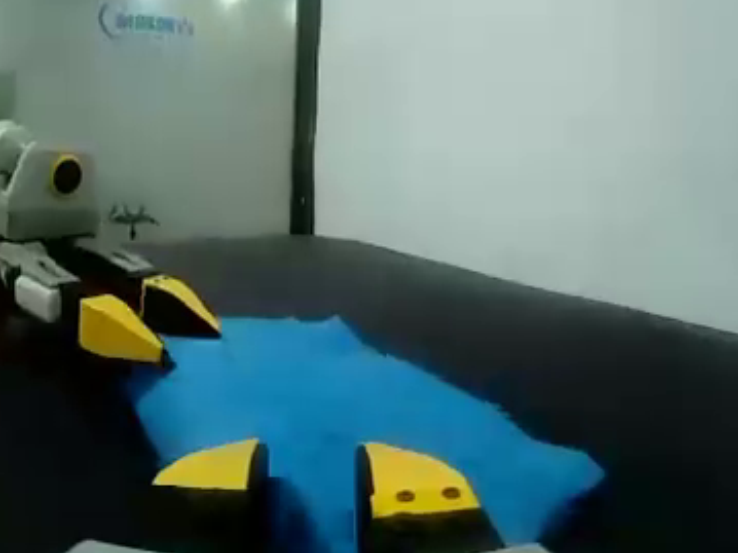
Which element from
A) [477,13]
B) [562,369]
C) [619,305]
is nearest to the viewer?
[562,369]

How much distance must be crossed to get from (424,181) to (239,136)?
517 mm

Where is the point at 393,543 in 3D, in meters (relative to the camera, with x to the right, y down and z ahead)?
(0.006, 0.050, 0.070)

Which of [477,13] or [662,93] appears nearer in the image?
[662,93]

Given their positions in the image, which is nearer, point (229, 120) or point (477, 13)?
point (477, 13)

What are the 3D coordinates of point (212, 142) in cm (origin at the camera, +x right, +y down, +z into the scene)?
(-38.7, -33.4, 100.1)

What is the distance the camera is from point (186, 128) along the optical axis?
0.950 metres

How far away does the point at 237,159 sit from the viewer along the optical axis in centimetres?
105.0

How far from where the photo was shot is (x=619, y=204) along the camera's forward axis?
523mm

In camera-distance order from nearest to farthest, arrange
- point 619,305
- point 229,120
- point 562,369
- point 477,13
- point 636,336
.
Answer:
point 562,369
point 636,336
point 619,305
point 477,13
point 229,120

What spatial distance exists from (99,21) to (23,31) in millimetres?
194

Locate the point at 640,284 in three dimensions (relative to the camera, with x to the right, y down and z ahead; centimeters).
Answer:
(37.3, 1.8, 51.1)

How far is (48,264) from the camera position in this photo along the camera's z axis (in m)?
0.199

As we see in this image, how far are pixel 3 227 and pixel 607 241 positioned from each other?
664mm

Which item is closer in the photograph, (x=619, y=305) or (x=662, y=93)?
(x=662, y=93)

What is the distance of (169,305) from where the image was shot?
231mm

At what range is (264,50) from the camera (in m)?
1.016

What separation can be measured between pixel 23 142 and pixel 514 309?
1.676 feet

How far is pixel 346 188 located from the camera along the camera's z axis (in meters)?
1.030

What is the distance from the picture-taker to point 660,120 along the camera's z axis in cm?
45.0

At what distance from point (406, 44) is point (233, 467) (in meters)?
0.895

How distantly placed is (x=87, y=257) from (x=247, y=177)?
0.891 m

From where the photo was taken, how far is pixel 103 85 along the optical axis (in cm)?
79.8
